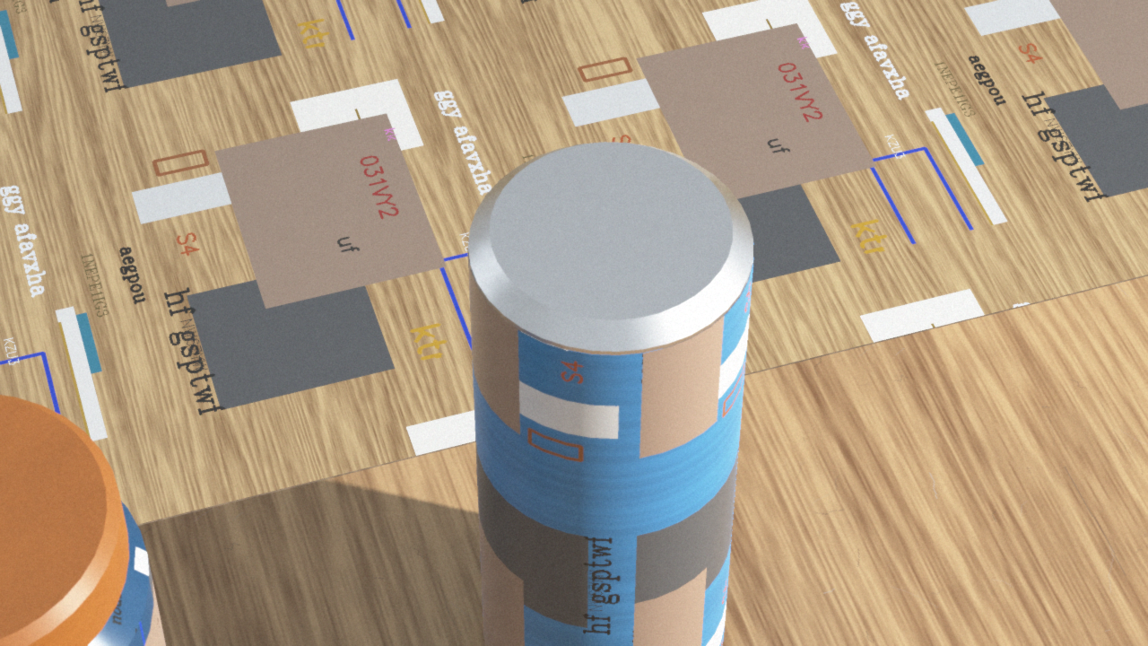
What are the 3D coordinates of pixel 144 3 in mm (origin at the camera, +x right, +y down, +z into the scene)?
(-286, -213, 1751)

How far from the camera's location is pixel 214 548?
1.975 ft

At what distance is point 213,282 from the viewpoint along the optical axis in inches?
62.49

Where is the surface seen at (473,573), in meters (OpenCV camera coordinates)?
(-0.023, 0.057, 0.598)

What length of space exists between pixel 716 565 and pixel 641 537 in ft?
0.106

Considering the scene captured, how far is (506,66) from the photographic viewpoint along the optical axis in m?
1.712

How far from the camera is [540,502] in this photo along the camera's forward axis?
510 mm

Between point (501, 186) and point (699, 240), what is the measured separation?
4.0 cm

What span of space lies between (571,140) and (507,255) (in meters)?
1.192

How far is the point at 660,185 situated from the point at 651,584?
0.085m

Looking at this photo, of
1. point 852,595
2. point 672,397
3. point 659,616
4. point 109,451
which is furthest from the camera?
point 109,451

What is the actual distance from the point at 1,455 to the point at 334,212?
46.94 inches

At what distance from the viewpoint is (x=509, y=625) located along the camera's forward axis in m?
0.551

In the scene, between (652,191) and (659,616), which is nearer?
(652,191)

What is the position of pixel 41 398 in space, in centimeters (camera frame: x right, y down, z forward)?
(-30.9, 4.4, 152.7)

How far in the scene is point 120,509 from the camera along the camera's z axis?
1.423 feet

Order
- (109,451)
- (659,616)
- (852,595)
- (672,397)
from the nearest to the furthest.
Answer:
(672,397) < (659,616) < (852,595) < (109,451)

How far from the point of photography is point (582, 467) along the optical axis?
49.6 centimetres

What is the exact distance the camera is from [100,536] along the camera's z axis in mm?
427

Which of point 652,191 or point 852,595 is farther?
point 852,595

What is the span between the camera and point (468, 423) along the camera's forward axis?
4.973ft

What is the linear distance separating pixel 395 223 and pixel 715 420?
1131 millimetres
